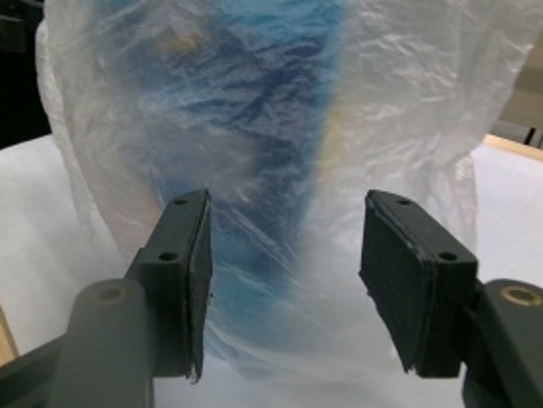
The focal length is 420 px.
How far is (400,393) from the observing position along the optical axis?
25.2 cm

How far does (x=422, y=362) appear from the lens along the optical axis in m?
0.075

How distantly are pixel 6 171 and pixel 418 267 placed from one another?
0.553m

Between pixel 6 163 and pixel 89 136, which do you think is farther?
pixel 6 163

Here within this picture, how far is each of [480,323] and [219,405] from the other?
21.6 centimetres

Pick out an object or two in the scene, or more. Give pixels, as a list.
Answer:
- blue packet (267, 111)

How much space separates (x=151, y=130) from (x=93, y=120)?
5.3 cm

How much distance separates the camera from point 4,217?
41.9 cm

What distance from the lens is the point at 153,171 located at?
0.197 metres

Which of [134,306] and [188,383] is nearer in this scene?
[134,306]

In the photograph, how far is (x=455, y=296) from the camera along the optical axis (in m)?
0.072

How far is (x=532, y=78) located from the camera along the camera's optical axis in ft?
4.408

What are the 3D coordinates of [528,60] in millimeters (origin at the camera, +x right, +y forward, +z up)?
(797, 1334, 446)

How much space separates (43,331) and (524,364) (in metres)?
0.324

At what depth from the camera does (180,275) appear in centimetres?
7.6

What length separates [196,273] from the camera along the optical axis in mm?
82

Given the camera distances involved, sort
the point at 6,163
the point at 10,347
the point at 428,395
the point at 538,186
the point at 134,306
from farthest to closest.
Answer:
the point at 6,163, the point at 538,186, the point at 10,347, the point at 428,395, the point at 134,306

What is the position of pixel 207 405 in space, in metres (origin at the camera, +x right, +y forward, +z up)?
(-0.038, 0.247, -0.119)
